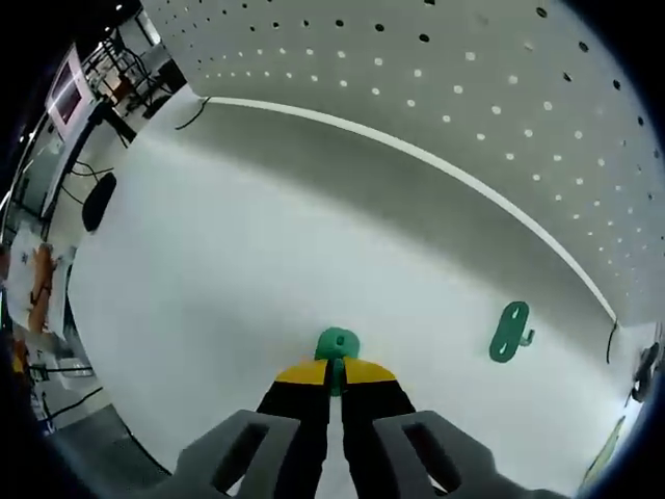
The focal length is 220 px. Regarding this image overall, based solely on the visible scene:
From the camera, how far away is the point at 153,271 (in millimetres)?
153

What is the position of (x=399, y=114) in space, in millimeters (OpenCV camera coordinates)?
(46, -103, 130)

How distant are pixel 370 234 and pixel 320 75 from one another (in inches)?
5.09

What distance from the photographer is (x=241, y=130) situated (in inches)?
7.20

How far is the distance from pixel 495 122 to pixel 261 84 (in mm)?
200

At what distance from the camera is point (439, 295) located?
0.432ft

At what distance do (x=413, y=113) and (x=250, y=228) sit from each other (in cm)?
14.4

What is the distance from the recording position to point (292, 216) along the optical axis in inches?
6.02

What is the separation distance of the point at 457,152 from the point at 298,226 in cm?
13.0

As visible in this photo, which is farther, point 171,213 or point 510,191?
point 171,213

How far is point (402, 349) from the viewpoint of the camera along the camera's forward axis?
12.5 centimetres

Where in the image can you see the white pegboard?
(499,94)

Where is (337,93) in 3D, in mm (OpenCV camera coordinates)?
(1, -127, 136)

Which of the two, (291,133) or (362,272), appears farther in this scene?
(291,133)

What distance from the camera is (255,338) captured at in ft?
0.44

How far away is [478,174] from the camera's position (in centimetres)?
13.5

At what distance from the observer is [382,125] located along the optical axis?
0.15 meters
